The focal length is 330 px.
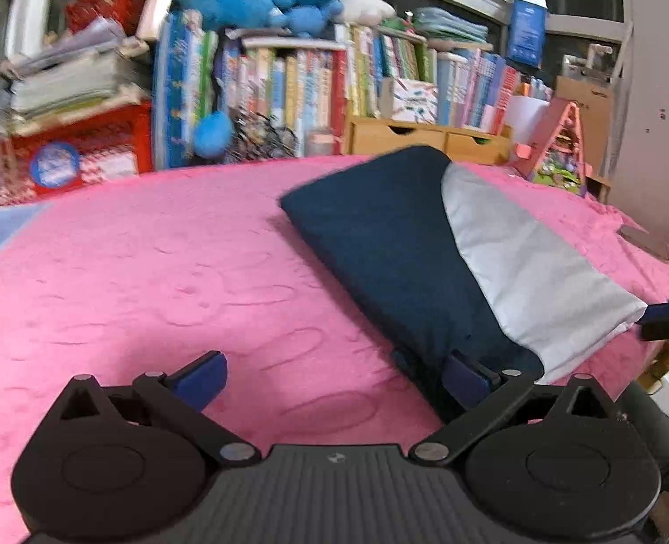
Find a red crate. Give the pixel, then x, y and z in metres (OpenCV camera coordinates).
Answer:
[70, 155], at (-0.420, -0.185, 0.377)

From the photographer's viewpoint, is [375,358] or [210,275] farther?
[210,275]

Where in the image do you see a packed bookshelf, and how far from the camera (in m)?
[319, 89], 0.561 m

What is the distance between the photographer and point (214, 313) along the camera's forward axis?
7.70 inches

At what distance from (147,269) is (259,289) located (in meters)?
0.097

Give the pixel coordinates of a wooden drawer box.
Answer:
[424, 139]

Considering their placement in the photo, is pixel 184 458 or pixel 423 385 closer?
pixel 184 458

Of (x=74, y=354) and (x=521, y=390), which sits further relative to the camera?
(x=74, y=354)

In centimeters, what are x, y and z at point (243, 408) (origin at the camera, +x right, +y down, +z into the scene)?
(-4.2, 6.3, 13.9)

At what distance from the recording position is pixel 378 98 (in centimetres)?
63.5

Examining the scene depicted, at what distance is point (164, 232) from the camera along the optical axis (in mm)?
288

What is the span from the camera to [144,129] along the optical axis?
418mm

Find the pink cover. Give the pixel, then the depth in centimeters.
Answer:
[160, 275], 22.5 centimeters

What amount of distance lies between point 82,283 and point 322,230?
0.196 meters

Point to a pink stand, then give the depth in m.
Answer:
(563, 139), 0.589 m

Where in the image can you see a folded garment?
(380, 235)

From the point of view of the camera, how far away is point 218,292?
0.706ft

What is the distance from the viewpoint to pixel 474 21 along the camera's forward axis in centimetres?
72.3

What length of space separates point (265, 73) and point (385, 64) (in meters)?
0.271

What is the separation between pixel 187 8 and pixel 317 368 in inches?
23.33

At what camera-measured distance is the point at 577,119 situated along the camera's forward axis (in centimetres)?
54.1

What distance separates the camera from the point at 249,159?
1.810 ft

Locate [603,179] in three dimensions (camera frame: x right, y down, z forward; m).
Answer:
(0.697, -0.242, 0.622)
